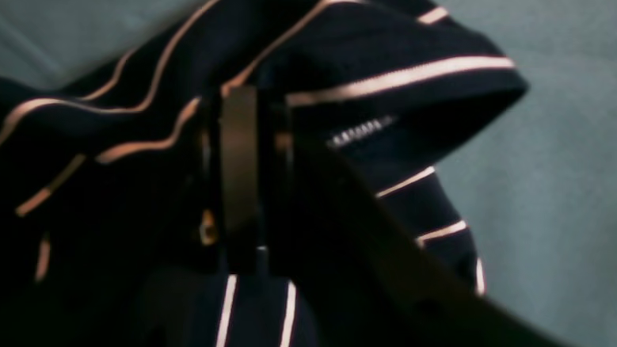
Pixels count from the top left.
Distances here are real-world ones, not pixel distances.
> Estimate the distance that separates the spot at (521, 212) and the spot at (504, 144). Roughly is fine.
3 centimetres.
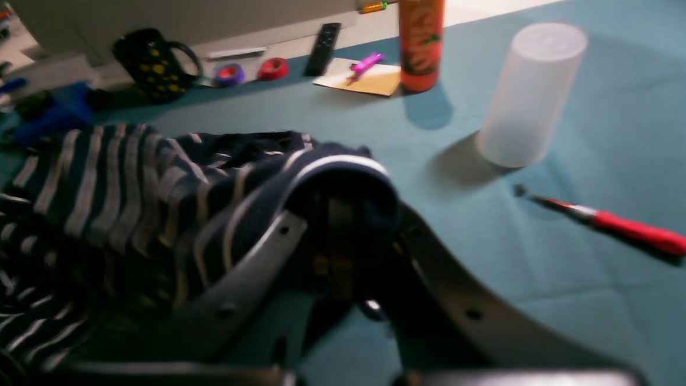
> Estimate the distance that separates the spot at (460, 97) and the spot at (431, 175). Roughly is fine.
15 centimetres.
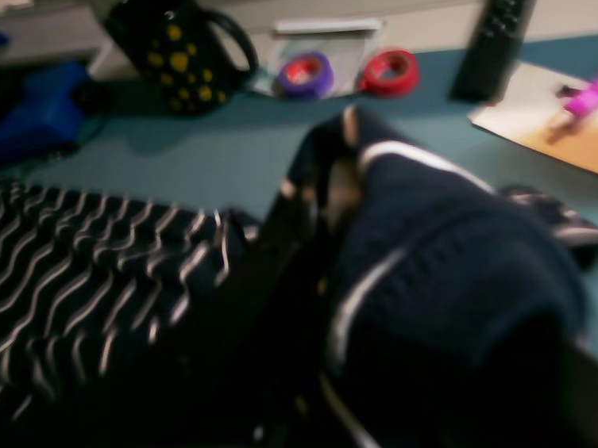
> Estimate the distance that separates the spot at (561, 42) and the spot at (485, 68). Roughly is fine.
7 centimetres.
